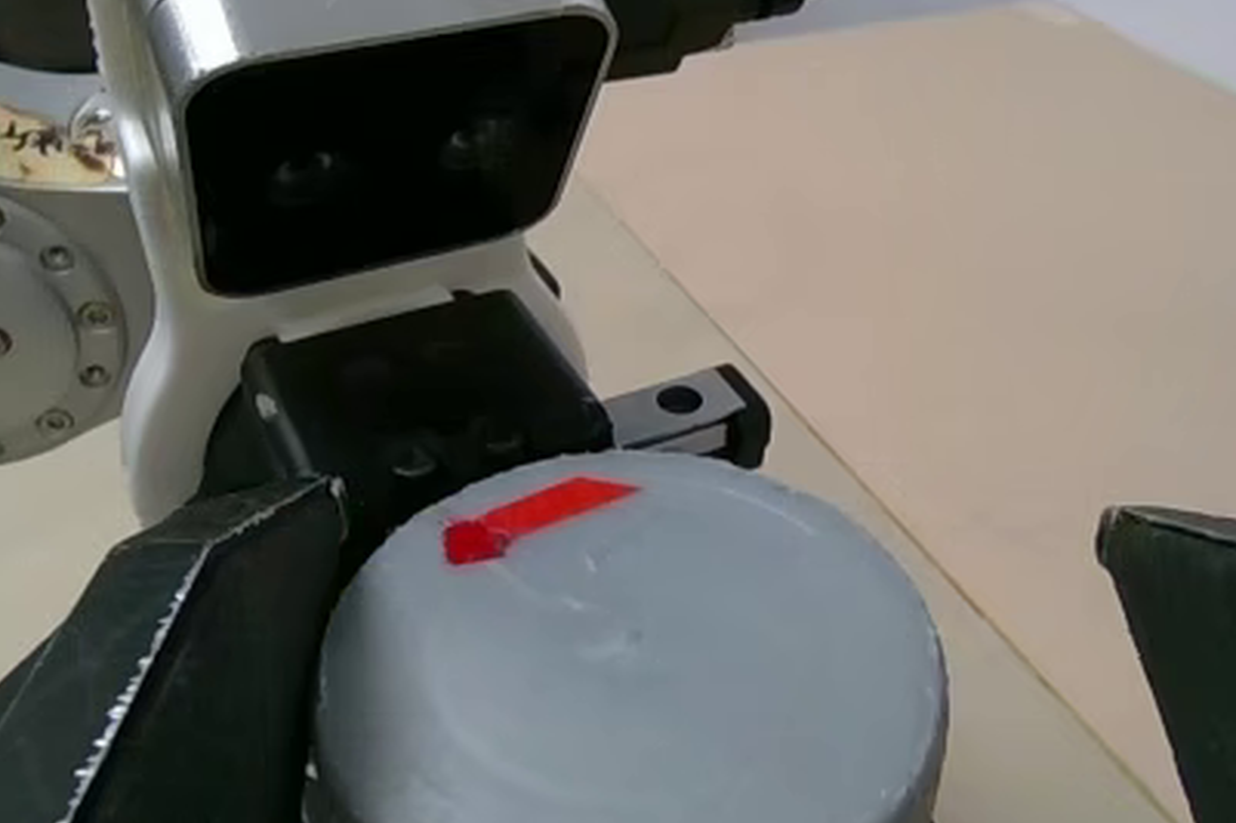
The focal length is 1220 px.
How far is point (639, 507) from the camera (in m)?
0.10
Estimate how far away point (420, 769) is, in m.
0.08
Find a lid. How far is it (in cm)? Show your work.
Position in the image: (614, 713)
Edge pixels: (317, 701), (935, 801)
Span in pixels = √((935 − 317)² + (801 − 701)²) = 626 px
Actual span ≈ 4.4 cm
Depth = focal length × actual span ÷ span in pixels = 1220 × 4.4 ÷ 626 = 8.6 cm
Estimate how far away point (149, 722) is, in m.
0.06
